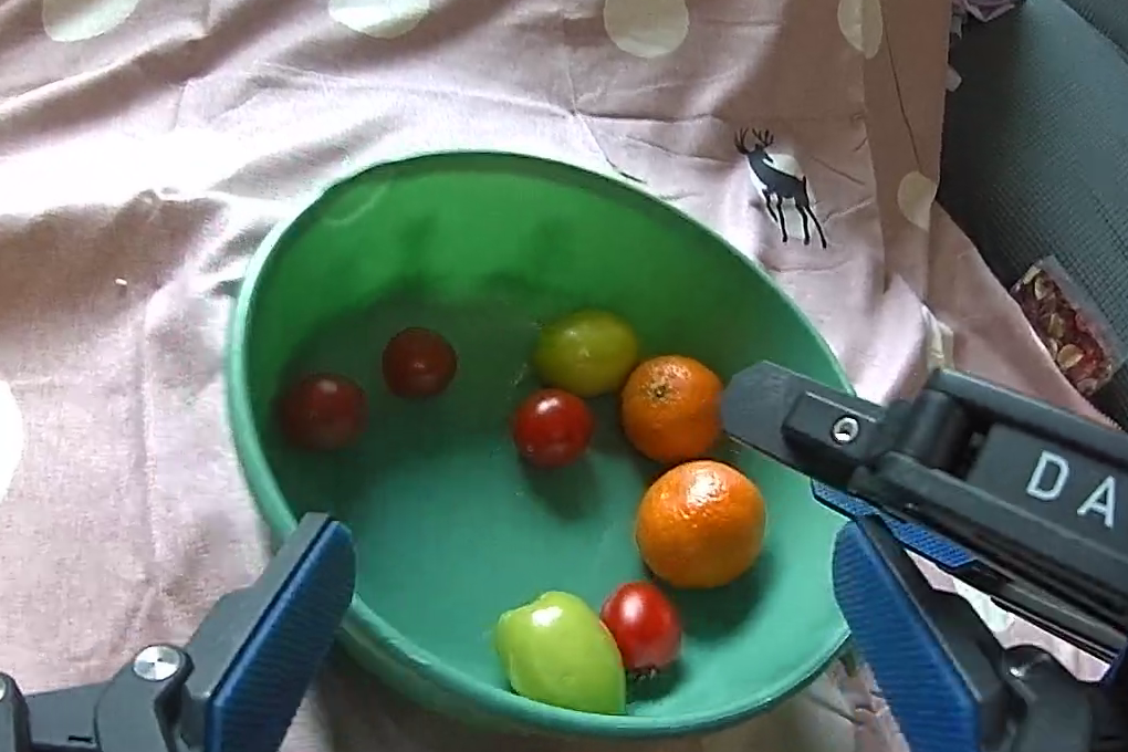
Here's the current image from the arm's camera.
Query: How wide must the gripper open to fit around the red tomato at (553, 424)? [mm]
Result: I'd put it at 29 millimeters.
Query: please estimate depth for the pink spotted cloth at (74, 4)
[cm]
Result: 27.7 centimeters or so.
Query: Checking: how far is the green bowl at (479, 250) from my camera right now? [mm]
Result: The camera is 264 millimeters from the green bowl at (479, 250).
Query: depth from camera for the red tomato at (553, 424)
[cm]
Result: Close to 24.0 centimeters.
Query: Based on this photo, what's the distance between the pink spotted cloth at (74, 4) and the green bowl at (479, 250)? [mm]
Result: approx 316 millimeters
